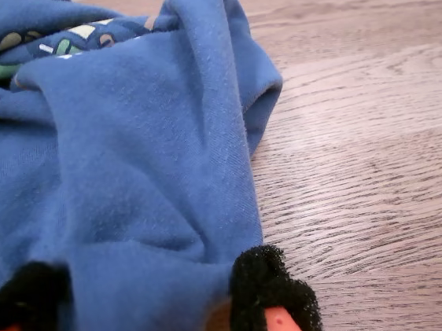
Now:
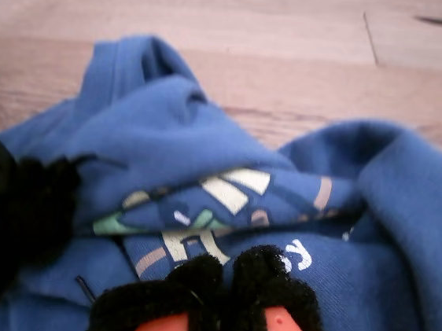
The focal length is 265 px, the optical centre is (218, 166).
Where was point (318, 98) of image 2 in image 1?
hidden
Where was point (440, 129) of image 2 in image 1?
[291, 8]
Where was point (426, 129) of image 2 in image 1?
[280, 10]
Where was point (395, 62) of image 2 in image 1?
out of view
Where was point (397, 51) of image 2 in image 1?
out of view
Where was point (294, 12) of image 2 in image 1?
out of view
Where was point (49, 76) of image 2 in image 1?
out of view
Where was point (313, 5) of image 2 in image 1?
out of view
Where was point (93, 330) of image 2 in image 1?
on the gripper
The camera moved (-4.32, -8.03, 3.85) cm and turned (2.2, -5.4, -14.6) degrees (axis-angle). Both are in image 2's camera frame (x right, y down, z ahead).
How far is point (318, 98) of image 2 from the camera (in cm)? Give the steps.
Match in image 1: hidden, so can't triangulate
Depth by eye ≈ 21.1 cm
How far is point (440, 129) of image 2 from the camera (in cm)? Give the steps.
Match in image 1: (291, 8)
Lens distortion: small
With the camera's turn undone = (291, 8) rotated by (-2.2, 5.4, 14.6) degrees = (354, 43)
Shift in x = 354 - 440 = -86 px
Pixels from centre = 354 - 218 = 136 px
Depth = (focal length * move right - pixels from centre * move ahead) / shift = (265 * (-4.32) - 136 * 3.85) / (-86) = (-1144.8 - 523.6) / (-86) = -1668.4 / (-86) = 19.4 cm
